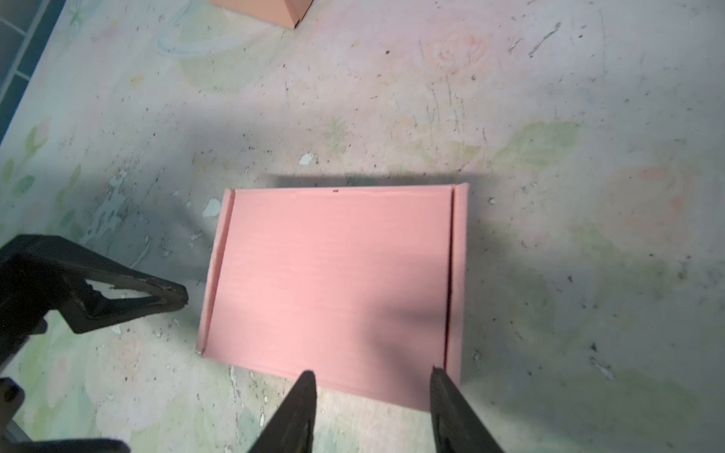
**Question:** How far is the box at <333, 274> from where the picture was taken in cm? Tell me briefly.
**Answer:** Approximately 14.2 centimeters.

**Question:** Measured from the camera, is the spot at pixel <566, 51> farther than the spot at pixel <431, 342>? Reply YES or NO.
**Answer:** YES

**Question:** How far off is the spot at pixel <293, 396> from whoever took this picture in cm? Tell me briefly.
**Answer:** Close to 7.9 centimeters.

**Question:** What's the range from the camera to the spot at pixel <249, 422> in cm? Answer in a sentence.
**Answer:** The spot at pixel <249, 422> sits about 18.5 centimeters away.

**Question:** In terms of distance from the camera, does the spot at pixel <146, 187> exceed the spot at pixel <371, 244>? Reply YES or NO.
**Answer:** YES

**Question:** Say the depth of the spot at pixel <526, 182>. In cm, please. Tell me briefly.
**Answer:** About 16.1 centimeters.

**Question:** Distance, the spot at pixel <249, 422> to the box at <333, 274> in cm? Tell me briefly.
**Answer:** 13.3 centimeters

